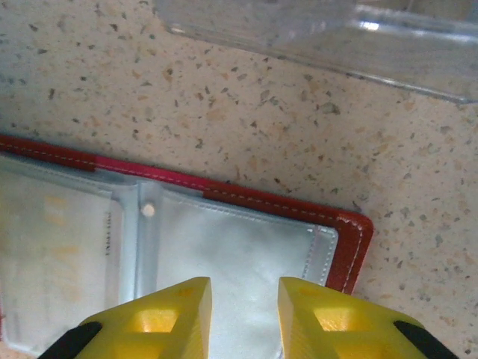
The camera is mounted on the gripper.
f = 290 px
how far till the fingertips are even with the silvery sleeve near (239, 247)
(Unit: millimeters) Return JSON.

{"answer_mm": 15}

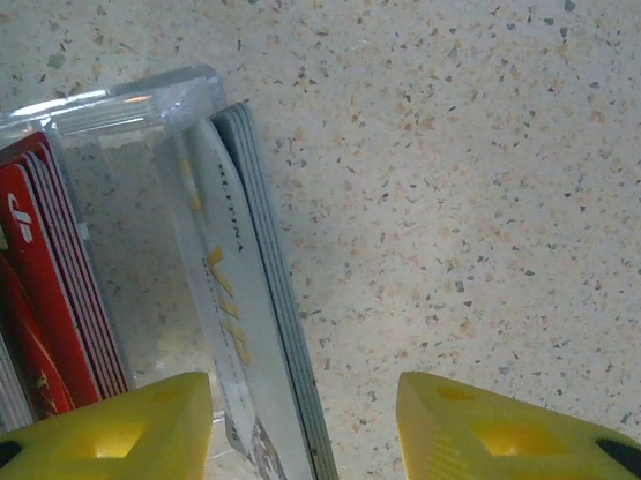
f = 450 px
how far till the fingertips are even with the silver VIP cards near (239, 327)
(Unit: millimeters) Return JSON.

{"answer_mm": 5}

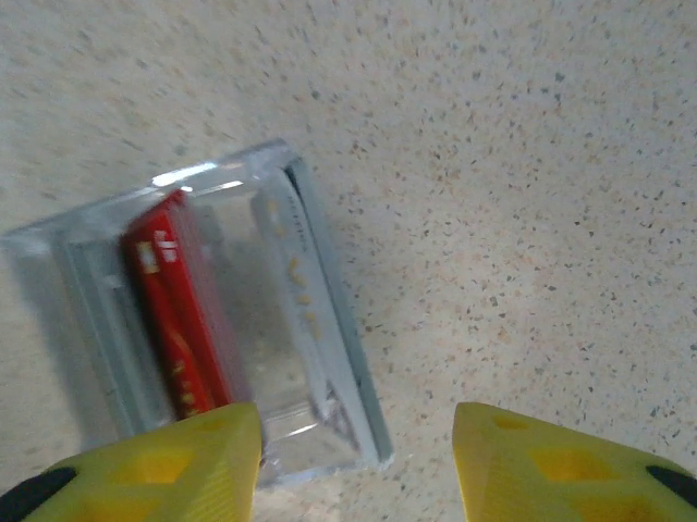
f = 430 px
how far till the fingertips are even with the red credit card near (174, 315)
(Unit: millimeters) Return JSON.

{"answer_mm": 50}

